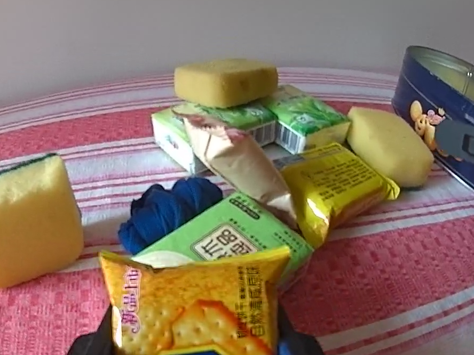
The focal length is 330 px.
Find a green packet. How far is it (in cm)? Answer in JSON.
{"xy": [309, 123], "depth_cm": 20.3}
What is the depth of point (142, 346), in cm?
9.0
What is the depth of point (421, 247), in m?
0.16
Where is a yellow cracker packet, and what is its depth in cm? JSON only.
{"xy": [193, 330], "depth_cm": 9.0}
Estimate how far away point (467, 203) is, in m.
0.19
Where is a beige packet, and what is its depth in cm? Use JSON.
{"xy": [226, 149], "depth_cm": 13.1}
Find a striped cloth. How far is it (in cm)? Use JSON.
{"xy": [433, 284], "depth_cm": 14.4}
